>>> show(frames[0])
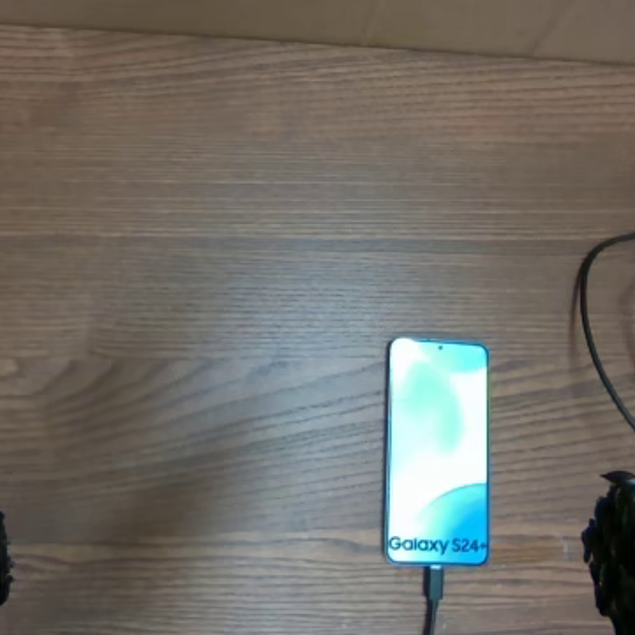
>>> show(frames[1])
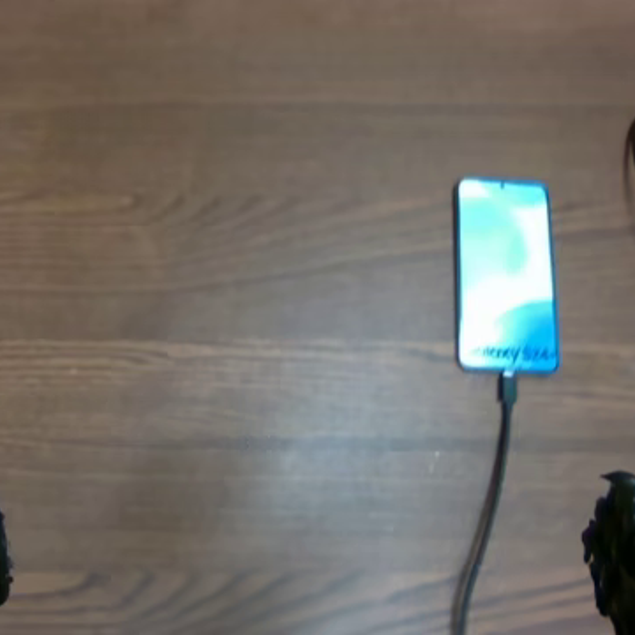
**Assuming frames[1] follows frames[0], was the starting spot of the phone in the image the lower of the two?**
yes

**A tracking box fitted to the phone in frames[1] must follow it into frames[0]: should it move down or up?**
down

